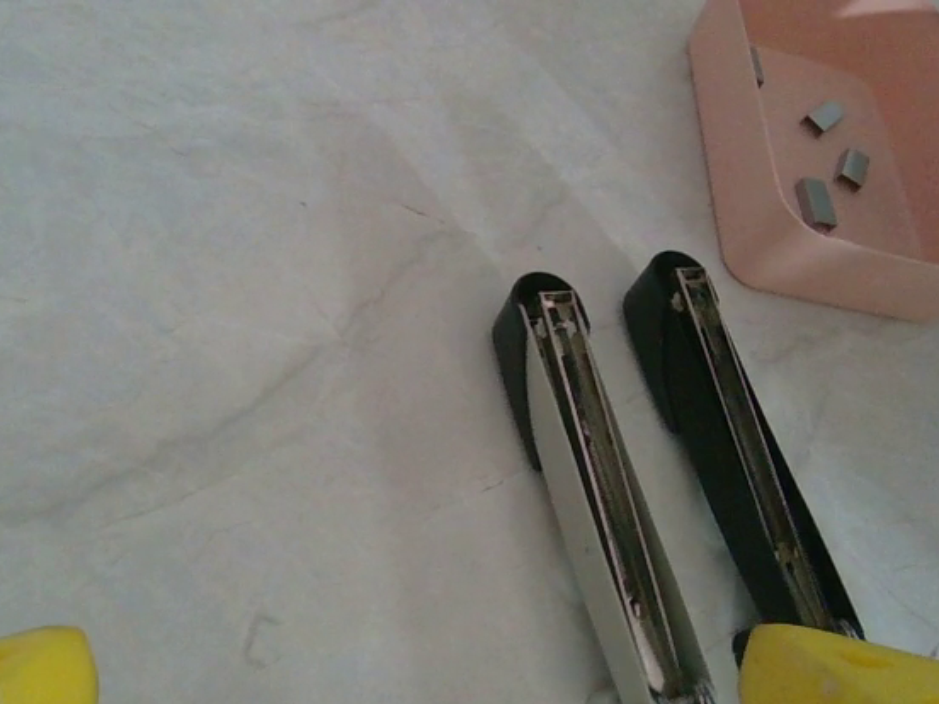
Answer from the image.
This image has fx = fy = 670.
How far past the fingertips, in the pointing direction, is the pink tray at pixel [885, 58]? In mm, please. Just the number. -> 334
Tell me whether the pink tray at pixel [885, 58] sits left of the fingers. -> No.
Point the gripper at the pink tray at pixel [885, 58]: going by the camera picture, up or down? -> up
